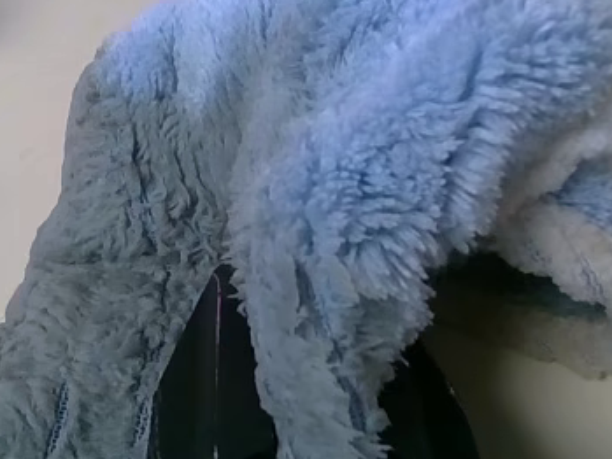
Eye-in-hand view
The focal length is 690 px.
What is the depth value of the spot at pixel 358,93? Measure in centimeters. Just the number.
10.1
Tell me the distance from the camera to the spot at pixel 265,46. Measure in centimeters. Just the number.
12.0
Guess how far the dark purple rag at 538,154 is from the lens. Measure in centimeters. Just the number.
No dark purple rag in this image.
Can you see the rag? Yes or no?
Yes.
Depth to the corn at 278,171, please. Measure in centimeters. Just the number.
Corn not visible.
